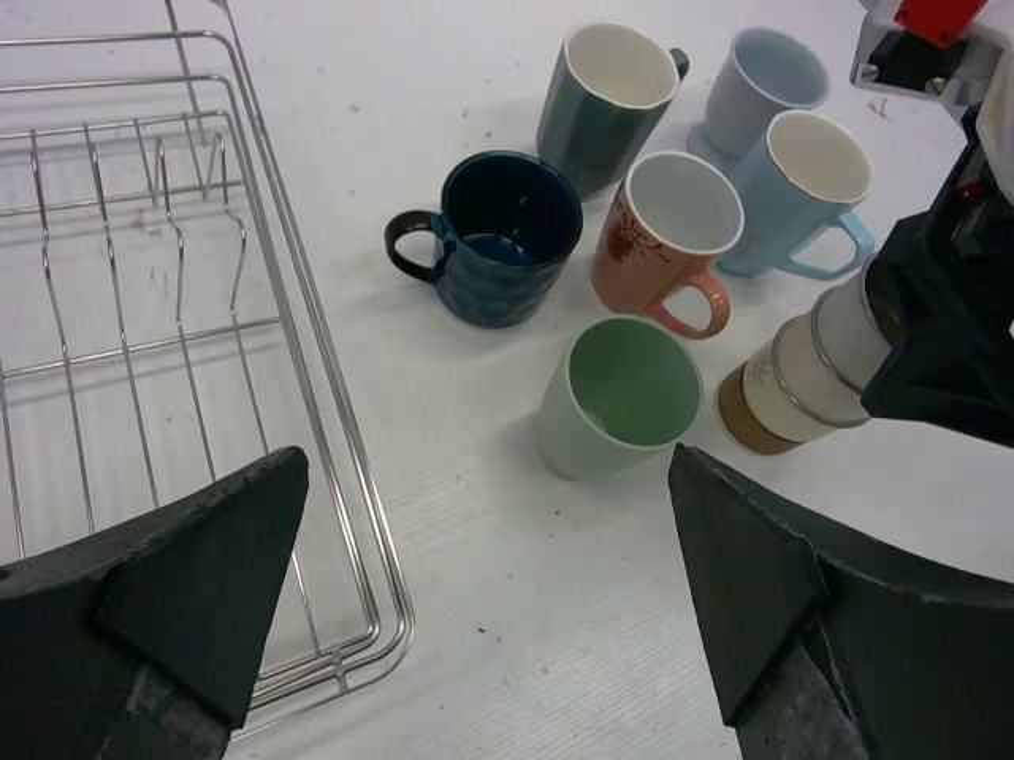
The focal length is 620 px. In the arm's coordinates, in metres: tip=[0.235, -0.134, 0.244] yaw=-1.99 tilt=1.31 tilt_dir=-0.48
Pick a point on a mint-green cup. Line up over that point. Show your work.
Mint-green cup: pixel (625, 395)
Spot straight below the gripper: (411, 605)
Gap right in the picture ≈ 0.121 m
Gap up in the picture ≈ 0.123 m
Picture right, in the arm's axes = (cos(yaw), sin(yaw)) = (cos(-1.99), sin(-1.99)) = (-0.407, -0.913)
Picture up, in the arm's axes = (-sin(yaw), cos(yaw)) = (0.913, -0.407)
Move = gap right × picture right + gap up × picture up = 0.121 × (-0.407, -0.913) + 0.123 × (0.913, -0.407) = (0.063, -0.161) m
New position = tip + move = (0.235, -0.134) + (0.063, -0.161) = (0.298, -0.295) m
Length of the move = √(0.063² + (-0.161)²) = 0.173 m
Lined up already (within 0.02 m)? 0.173 ≥ 0.02, so no
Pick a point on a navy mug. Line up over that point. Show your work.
Navy mug: pixel (504, 228)
Spot straight below the gripper: (411, 605)
Gap right in the picture ≈ 0.047 m
Gap up in the picture ≈ 0.256 m
Picture right, in the arm's axes = (cos(yaw), sin(yaw)) = (cos(-1.99), sin(-1.99)) = (-0.407, -0.913)
Picture up, in the arm's axes = (-sin(yaw), cos(yaw)) = (0.913, -0.407)
Move = gap right × picture right + gap up × picture up = 0.047 × (-0.407, -0.913) + 0.256 × (0.913, -0.407) = (0.215, -0.147) m
New position = tip + move = (0.235, -0.134) + (0.215, -0.147) = (0.450, -0.281) m
Length of the move = √(0.215² + (-0.147)²) = 0.260 m
Lined up already (within 0.02 m)? 0.260 ≥ 0.02, so no
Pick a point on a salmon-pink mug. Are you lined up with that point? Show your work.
Salmon-pink mug: pixel (674, 220)
Spot straight below the gripper: (411, 605)
Gap right in the picture ≈ 0.157 m
Gap up in the picture ≈ 0.249 m
Picture right, in the arm's axes = (cos(yaw), sin(yaw)) = (cos(-1.99), sin(-1.99)) = (-0.407, -0.913)
Picture up, in the arm's axes = (-sin(yaw), cos(yaw)) = (0.913, -0.407)
Move = gap right × picture right + gap up × picture up = 0.157 × (-0.407, -0.913) + 0.249 × (0.913, -0.407) = (0.163, -0.245) m
New position = tip + move = (0.235, -0.134) + (0.163, -0.245) = (0.398, -0.379) m
Length of the move = √(0.163² + (-0.245)²) = 0.294 m
Lined up (within 0.02 m)? 0.294 ≥ 0.02, so no
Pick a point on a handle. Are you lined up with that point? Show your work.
Handle: pixel (853, 228)
Spot straight below the gripper: (411, 605)
Gap right in the picture ≈ 0.273 m
Gap up in the picture ≈ 0.237 m
Picture right, in the arm's axes = (cos(yaw), sin(yaw)) = (cos(-1.99), sin(-1.99)) = (-0.407, -0.913)
Picture up, in the arm's axes = (-sin(yaw), cos(yaw)) = (0.913, -0.407)
Move = gap right × picture right + gap up × picture up = 0.273 × (-0.407, -0.913) + 0.237 × (0.913, -0.407) = (0.105, -0.346) m
New position = tip + move = (0.235, -0.134) + (0.105, -0.346) = (0.340, -0.480) m
Length of the move = √(0.105² + (-0.346)²) = 0.362 m
Lined up (within 0.02 m)? 0.362 ≥ 0.02, so no
